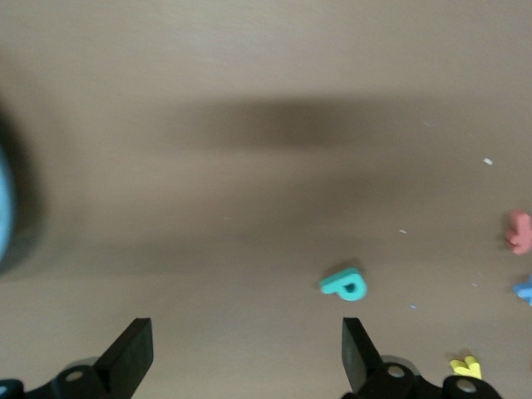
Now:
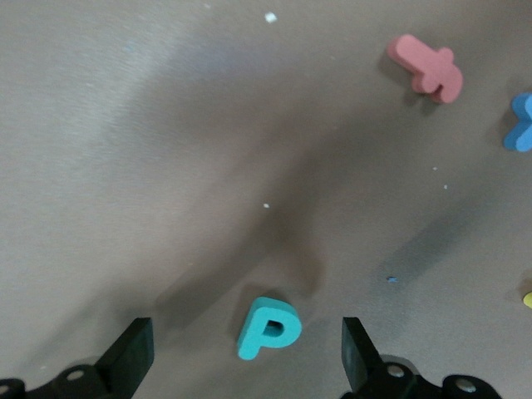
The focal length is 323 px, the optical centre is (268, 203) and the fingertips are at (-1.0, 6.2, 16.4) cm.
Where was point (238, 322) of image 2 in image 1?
[332, 271]
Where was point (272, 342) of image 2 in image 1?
[342, 293]
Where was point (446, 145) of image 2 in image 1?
[493, 268]
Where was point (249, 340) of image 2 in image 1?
[335, 284]
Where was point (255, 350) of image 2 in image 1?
[331, 291]
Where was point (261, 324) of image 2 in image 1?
[347, 281]
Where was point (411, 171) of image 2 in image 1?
[468, 266]
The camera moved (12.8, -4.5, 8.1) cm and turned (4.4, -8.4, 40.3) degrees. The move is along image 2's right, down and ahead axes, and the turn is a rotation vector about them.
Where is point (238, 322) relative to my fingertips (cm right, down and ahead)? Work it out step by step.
In image 1: (332, 271)
Lens distortion: small
Corrected for the turn = (332, 271) rotated by (-4.4, 8.4, -40.3) degrees = (420, 221)
Parallax in x = 420 - 238 = 182 px
Pixels from centre = 420 - 268 = 152 px
Depth = (focal length · move right - pixels from centre · move ahead) / parallax = (323 · 12.8 - 152 · 8.1) / 182 = (4134.4 - 1231.2) / 182 = 2903.2 / 182 = 16.0 cm
Right of the camera = (x - centre x) · depth / focal length = (238 - 268) · 16.0 / 323 = -1.5 cm
Down from the camera = (y - centre y) · depth / focal length = (322 - 203) · 16.0 / 323 = 5.9 cm
Offset = (right, down, depth) - fingertips = (-1.5, 5.9, 16.0) - (-1.0, 6.2, 16.4) = (-0.5, -0.3, -0.4) cm
Is that point where the fingertips would close? yes
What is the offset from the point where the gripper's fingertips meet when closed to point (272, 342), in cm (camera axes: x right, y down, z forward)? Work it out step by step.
In image 1: (342, 293)
Lens distortion: small
Corrected for the turn = (342, 293) rotated by (-4.4, 8.4, -40.3) degrees = (446, 232)
Parallax in x = 446 - 272 = 174 px
Pixels from centre = 446 - 268 = 178 px
Depth = (focal length · move right - pixels from centre · move ahead) / parallax = (323 · 12.8 - 178 · 8.1) / 174 = (4134.4 - 1441.8) / 174 = 2692.6 / 174 = 15.5 cm
Right of the camera = (x - centre x) · depth / focal length = (272 - 268) · 15.5 / 323 = 0.2 cm
Down from the camera = (y - centre y) · depth / focal length = (342 - 203) · 15.5 / 323 = 6.7 cm
Offset = (right, down, depth) - fingertips = (0.2, 6.7, 15.5) - (-1.0, 6.2, 16.4) = (1.2, 0.5, -0.9) cm
Is that point where the fingertips would close? yes
